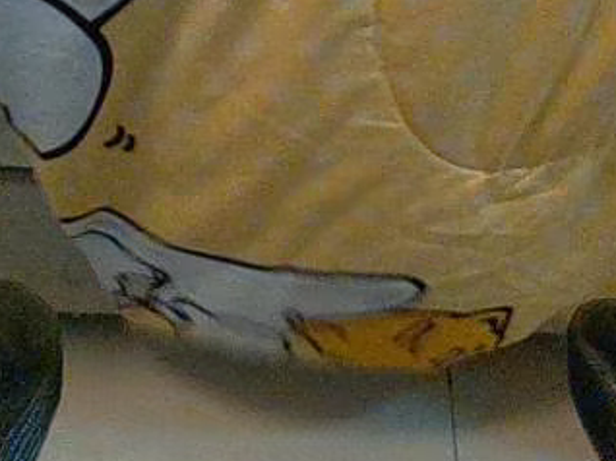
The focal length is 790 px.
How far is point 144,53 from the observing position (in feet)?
1.221

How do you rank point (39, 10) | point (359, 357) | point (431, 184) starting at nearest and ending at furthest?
point (39, 10), point (431, 184), point (359, 357)

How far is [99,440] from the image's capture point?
0.692 meters

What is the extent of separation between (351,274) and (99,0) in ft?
0.707

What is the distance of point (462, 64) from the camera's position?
370 mm

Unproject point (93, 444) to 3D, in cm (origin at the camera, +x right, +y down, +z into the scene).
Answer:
(-19.4, 19.5, 69.1)

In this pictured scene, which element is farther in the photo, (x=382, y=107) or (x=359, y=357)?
(x=359, y=357)

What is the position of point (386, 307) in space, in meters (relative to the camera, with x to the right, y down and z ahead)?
(0.049, 0.049, 0.498)

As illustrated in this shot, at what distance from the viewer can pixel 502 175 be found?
1.418 ft

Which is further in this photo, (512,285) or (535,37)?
(512,285)

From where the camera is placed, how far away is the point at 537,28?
36.1 centimetres

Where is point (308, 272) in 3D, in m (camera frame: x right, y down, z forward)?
(0.000, 0.026, 0.474)

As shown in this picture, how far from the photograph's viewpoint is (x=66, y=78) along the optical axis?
0.386m

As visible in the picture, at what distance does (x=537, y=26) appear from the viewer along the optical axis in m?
0.360

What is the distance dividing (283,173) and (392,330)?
16.5cm

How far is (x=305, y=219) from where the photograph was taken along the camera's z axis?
1.436ft

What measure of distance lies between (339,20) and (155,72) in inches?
3.74

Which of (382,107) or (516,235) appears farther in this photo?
(516,235)

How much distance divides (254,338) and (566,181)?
0.776ft

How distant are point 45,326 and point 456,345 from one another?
473mm

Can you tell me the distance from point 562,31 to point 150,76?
0.195m

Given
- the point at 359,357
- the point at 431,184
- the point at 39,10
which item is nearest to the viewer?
the point at 39,10

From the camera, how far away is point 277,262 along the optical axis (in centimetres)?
47.0
